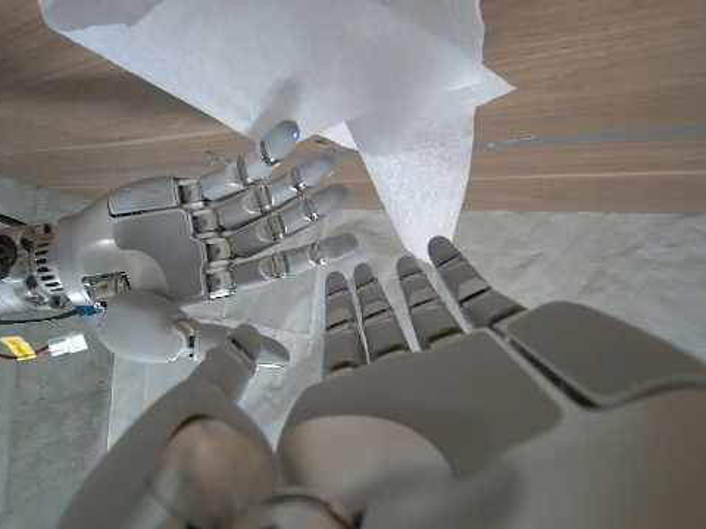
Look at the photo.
Could you estimate how far the spot at pixel (627, 84) is from the camera?
=> Approximately 23.0 centimetres.
Depth to the spot at pixel (259, 420), please.
=> Approximately 66.3 centimetres.
Quick one: depth of the spot at pixel (474, 160)?
=> Approximately 37.6 centimetres.
What is the depth value of the spot at pixel (286, 332)?
=> Approximately 67.0 centimetres.
Work out how far the spot at pixel (496, 178) is from the spot at pixel (474, 160).
=> Approximately 7.0 centimetres.
how far away is the spot at pixel (594, 238) from the spot at pixel (627, 84)
=> Approximately 34.6 centimetres.
How far off is the spot at pixel (594, 238) from whoever took this picture?
=> Approximately 51.5 centimetres.
